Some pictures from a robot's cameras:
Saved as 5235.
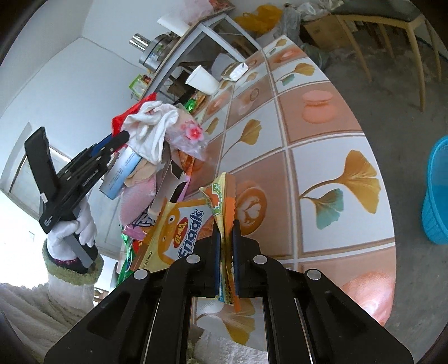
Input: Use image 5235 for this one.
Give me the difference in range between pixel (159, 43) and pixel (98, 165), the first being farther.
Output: approximately 24.1 inches
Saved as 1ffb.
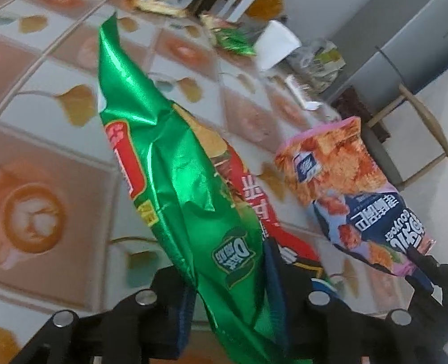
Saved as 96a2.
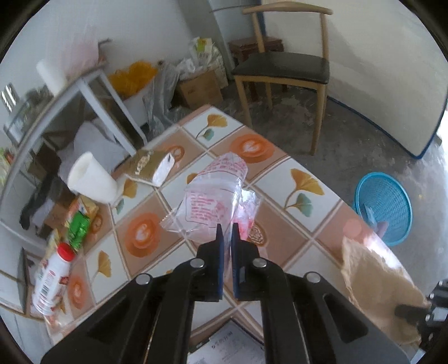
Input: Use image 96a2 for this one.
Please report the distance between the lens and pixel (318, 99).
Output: approximately 19.8 inches
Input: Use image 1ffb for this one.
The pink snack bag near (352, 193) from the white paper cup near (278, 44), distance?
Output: approximately 12.9 inches
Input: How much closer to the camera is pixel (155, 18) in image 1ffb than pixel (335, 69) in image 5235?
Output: 14.7 inches
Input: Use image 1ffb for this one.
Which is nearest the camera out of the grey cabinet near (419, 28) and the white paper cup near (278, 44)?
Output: the white paper cup
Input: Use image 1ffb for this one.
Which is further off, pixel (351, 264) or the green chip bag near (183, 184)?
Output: pixel (351, 264)
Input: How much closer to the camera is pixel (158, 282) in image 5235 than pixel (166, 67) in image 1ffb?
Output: 9.1 inches
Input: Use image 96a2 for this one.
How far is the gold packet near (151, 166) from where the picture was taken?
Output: approximately 9.4 inches
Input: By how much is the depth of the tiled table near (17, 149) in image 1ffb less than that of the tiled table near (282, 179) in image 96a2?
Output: 2.4 inches
